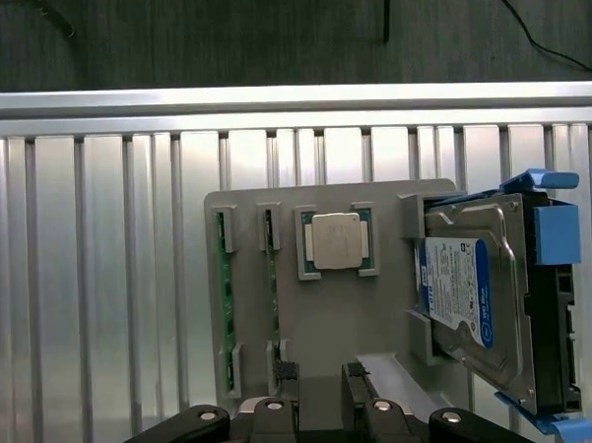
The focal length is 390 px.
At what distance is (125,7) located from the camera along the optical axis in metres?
1.195

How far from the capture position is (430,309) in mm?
283

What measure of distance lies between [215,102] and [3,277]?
22.4cm

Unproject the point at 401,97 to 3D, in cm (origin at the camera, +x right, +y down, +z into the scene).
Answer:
(9.0, -10.5, 32.9)

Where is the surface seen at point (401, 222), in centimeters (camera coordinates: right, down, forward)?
(8.7, 0.1, 31.9)

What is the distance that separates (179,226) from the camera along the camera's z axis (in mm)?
323

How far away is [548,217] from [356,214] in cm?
15.2

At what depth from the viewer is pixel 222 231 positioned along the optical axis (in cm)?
29.5

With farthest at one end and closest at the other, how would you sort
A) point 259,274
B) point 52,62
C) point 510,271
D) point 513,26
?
point 513,26 > point 52,62 > point 259,274 > point 510,271

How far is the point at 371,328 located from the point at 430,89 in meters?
0.209

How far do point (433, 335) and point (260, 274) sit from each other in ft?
0.459

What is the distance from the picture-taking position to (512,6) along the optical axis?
125.7 centimetres

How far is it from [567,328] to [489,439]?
4.51 inches

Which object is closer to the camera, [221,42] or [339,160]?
[339,160]

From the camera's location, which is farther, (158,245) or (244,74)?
(244,74)

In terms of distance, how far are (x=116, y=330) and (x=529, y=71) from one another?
1412mm

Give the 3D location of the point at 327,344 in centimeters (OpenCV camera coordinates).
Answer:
(2.6, 10.0, 31.4)

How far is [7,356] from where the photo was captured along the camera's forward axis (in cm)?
31.3

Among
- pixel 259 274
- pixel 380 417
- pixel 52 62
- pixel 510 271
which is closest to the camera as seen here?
pixel 380 417

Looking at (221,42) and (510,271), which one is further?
(221,42)

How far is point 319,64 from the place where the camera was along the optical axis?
3.957 feet

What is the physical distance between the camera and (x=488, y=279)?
20.0 cm

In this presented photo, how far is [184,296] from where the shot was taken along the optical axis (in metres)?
0.318
